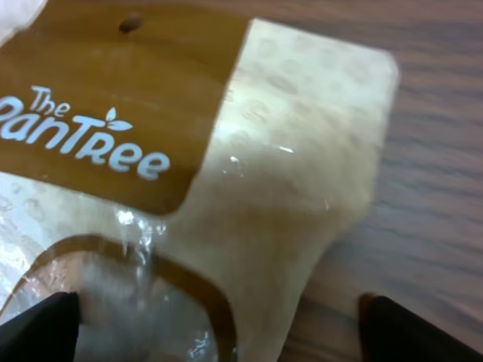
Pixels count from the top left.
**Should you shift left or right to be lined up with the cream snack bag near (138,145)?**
Left.

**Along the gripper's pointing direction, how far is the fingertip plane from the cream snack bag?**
Roughly 1 inch.

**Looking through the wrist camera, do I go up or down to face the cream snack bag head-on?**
Up.

